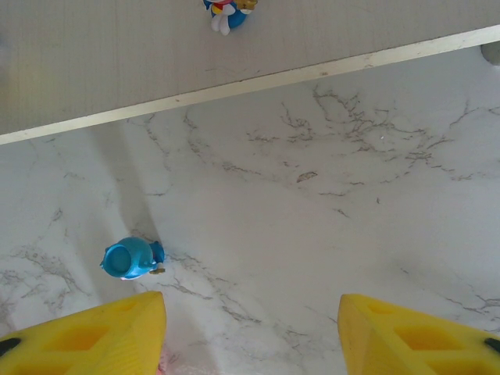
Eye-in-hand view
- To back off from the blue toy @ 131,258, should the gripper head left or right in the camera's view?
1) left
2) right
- 2) right
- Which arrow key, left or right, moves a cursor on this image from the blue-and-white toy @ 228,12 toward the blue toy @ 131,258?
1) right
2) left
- 2) left
